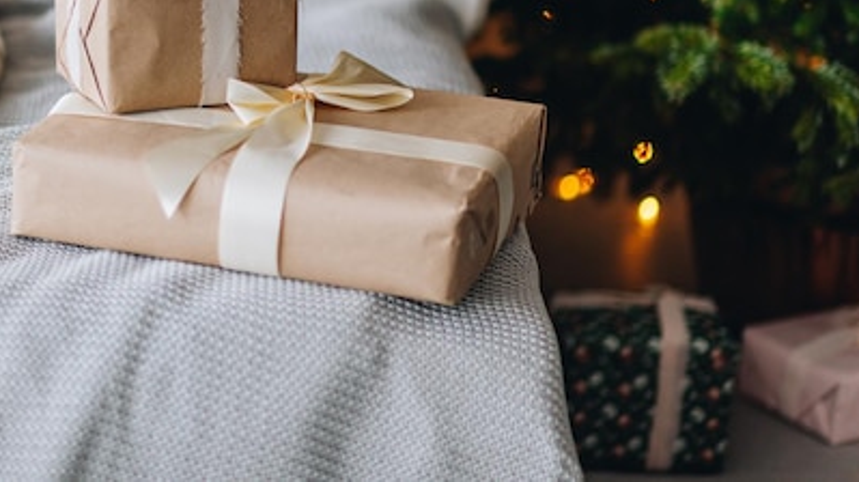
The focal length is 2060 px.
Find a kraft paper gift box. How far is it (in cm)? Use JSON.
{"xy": [293, 179], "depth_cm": 144.7}
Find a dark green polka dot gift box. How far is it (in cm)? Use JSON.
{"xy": [646, 379], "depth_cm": 207.4}
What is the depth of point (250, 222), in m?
1.45
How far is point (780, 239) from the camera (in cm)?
242.1
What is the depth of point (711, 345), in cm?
206.5
